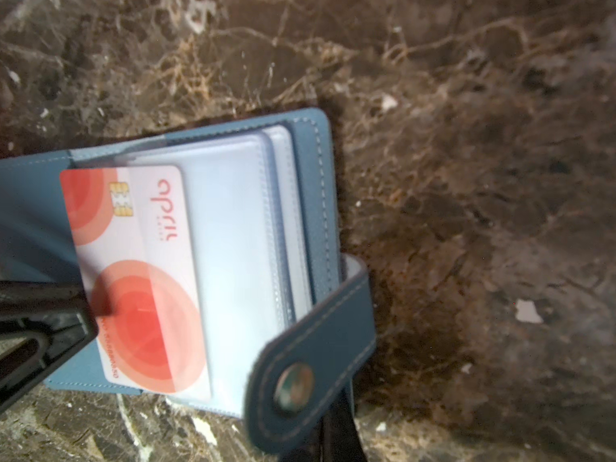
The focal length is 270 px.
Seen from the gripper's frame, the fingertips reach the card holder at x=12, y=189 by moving 0.127 metres left, 0.051 metres up and 0.049 metres forward.
